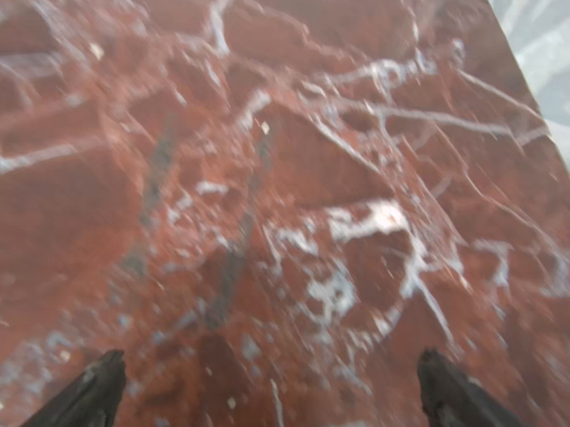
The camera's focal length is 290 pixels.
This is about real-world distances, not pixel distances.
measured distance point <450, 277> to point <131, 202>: 17.7 cm.
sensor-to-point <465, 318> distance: 17.1 cm.
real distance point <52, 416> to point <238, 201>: 10.4 cm.
